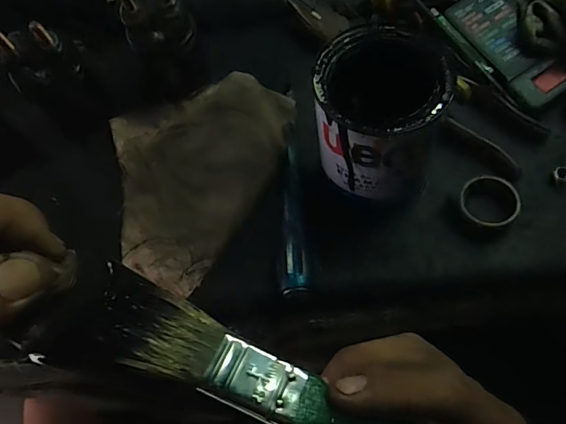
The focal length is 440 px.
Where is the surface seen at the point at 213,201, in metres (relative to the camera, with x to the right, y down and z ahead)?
(-0.051, -0.007, 0.344)

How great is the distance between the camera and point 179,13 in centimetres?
33.8

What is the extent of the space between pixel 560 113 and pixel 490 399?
10.95 inches

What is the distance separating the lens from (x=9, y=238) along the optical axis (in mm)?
170

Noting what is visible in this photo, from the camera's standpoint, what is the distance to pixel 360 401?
0.154 metres

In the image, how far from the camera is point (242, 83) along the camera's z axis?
37.4cm

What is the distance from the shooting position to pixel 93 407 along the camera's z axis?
0.537 meters

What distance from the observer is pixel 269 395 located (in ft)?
0.524

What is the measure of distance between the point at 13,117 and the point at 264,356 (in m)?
0.344

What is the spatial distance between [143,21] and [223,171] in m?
0.118

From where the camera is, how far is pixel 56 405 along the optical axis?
552 millimetres

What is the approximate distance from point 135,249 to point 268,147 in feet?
0.413

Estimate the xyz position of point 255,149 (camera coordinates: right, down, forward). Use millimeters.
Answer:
(-19, -46, 341)

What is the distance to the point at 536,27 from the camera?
343 mm

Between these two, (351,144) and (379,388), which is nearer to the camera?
(379,388)

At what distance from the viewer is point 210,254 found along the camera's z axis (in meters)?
0.330

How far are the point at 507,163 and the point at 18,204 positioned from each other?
0.315 m

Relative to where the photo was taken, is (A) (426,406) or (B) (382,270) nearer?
(A) (426,406)

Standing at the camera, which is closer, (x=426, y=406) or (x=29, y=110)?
(x=426, y=406)

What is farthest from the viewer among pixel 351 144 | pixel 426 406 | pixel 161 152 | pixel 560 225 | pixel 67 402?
pixel 67 402

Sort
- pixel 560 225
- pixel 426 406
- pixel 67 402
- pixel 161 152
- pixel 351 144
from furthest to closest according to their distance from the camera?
pixel 67 402, pixel 161 152, pixel 560 225, pixel 351 144, pixel 426 406

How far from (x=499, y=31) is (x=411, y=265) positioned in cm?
21.5

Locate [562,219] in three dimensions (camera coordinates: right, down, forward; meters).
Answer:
(0.209, 0.005, 0.310)
